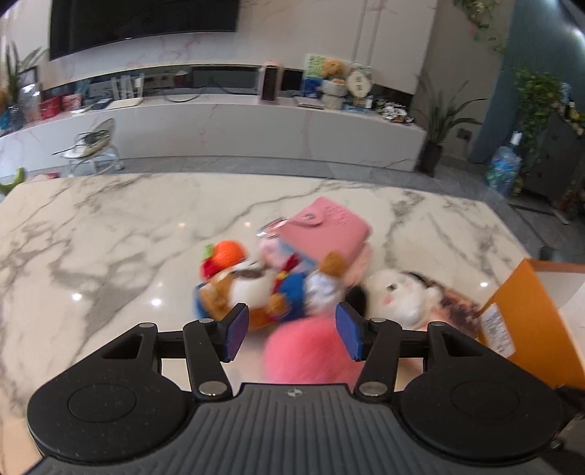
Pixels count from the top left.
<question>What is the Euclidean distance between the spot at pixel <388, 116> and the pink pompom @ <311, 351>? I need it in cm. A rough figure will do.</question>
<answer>approximately 167 cm</answer>
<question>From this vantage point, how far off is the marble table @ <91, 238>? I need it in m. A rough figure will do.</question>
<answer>approximately 0.30 m</answer>
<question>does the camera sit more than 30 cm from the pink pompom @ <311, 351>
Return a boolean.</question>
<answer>false</answer>
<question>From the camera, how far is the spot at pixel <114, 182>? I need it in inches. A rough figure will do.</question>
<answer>approximately 16 in</answer>
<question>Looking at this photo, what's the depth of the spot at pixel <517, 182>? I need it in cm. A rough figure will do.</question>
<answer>approximately 178 cm</answer>
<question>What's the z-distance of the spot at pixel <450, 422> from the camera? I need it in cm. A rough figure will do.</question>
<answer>approximately 4 cm</answer>
